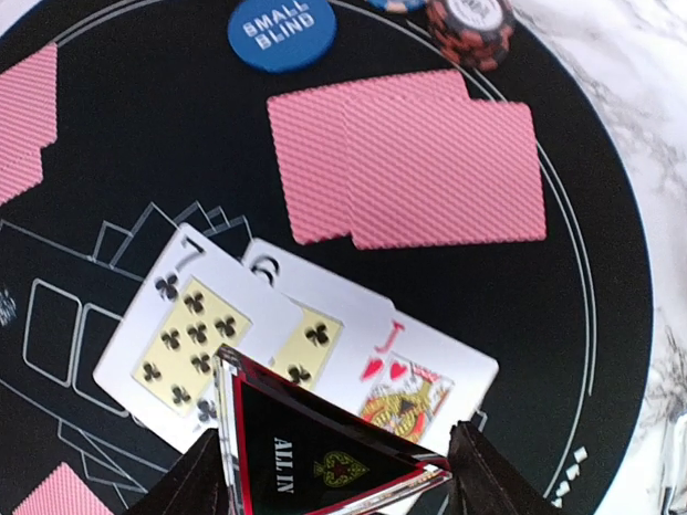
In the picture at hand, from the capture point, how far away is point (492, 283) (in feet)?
0.508

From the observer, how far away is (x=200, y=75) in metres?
0.150

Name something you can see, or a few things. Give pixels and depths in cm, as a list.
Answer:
- red-edged black plastic triangle [310,458]: 8.8 cm

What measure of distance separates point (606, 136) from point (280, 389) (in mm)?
194

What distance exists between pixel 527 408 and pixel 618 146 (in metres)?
0.144

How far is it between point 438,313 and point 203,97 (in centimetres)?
13.7

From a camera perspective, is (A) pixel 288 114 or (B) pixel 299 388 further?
(A) pixel 288 114

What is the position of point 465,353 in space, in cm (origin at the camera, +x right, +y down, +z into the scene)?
(5.2, 4.1, 15.4)

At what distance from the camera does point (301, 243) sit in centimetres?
15.1

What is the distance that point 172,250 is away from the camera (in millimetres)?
149

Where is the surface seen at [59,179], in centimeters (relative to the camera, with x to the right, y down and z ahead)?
(-13.7, -3.8, 14.6)

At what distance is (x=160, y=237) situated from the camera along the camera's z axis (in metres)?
0.148

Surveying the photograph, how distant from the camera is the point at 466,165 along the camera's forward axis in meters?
0.155

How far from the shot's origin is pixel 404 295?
153 mm

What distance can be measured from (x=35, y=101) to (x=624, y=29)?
34.8 centimetres

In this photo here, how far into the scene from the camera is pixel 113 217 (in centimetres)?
14.7

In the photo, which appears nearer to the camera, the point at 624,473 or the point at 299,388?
the point at 299,388
